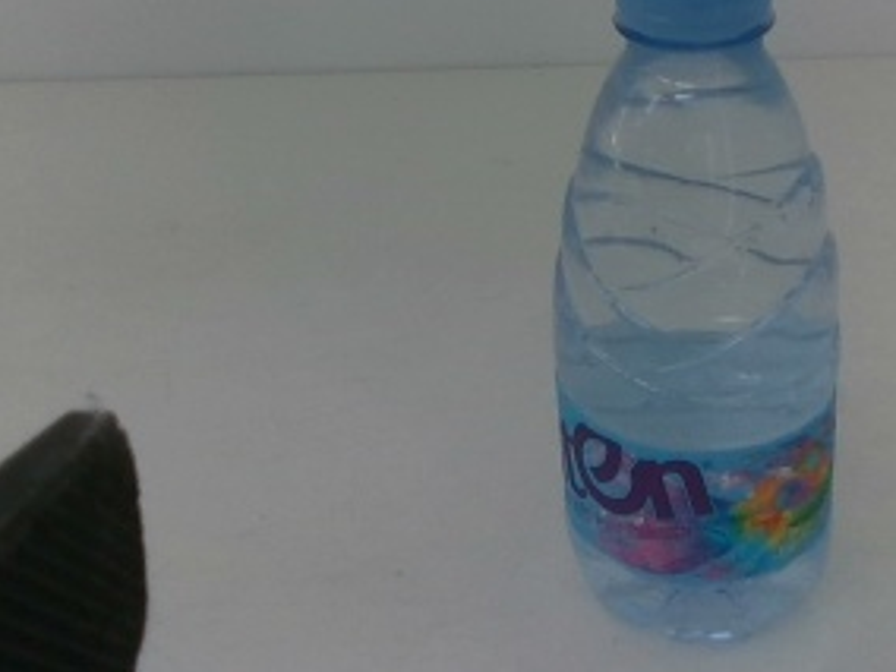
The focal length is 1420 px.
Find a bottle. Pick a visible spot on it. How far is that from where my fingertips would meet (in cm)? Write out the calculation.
Where the fingertips would meet: pixel (566, 531), depth ≈ 11.9 cm
Bottle: pixel (698, 329), depth ≈ 29.9 cm
Forward = object depth - fingertip depth = 29.9 - 11.9 = 18.0 cm
Right of the fingertips ≈ 3.9 cm
Down from the fingertips ≈ 0.6 cm
Distance = √(forward² + right² + down²) = √(18.0² + 3.9² + 0.6²) = 18.4 cm
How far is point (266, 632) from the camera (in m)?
0.345
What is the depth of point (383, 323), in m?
0.464
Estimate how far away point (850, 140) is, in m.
0.561
